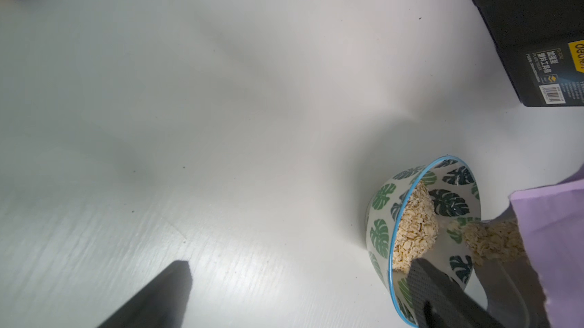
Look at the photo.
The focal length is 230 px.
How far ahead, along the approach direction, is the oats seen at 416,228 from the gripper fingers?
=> About 9.3 cm.
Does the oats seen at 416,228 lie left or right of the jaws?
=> Right.
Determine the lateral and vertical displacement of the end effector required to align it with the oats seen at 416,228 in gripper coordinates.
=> 11.1 cm right / 8.0 cm down.
